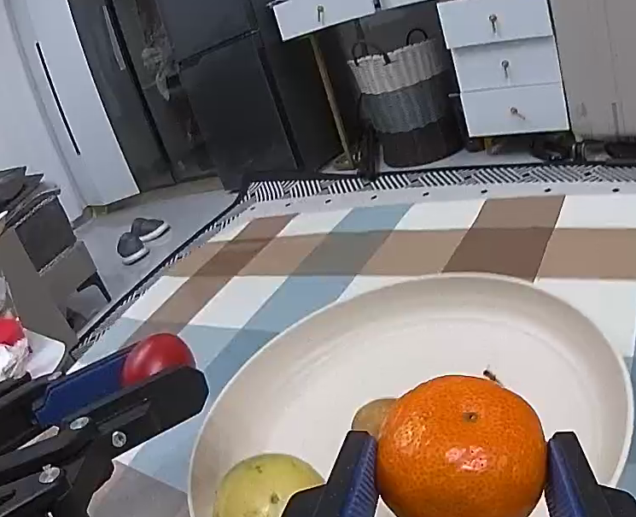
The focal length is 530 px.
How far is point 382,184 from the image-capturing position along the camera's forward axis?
71.44 inches

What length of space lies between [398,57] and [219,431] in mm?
1628

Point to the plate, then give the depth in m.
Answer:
(435, 317), 0.278 m

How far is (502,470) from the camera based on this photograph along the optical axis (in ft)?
0.318

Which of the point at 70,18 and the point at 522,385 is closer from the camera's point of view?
the point at 522,385

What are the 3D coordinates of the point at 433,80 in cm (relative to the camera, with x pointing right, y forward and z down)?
(36.7, 170.6, -61.7)

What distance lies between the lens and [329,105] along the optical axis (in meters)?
2.143

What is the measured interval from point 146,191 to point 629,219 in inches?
121.38

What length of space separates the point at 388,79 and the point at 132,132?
174.2cm

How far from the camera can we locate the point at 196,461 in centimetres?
22.6

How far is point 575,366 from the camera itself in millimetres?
208

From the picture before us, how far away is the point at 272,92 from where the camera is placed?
2009 millimetres

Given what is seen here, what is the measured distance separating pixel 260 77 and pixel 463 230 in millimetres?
1799

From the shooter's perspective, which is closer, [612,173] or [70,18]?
[612,173]

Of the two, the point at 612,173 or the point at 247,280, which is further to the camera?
the point at 612,173

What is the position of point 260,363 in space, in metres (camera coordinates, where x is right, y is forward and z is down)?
(-0.032, 0.279, 0.055)

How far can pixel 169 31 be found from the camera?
7.013 ft

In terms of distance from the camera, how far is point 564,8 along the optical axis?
1.268m
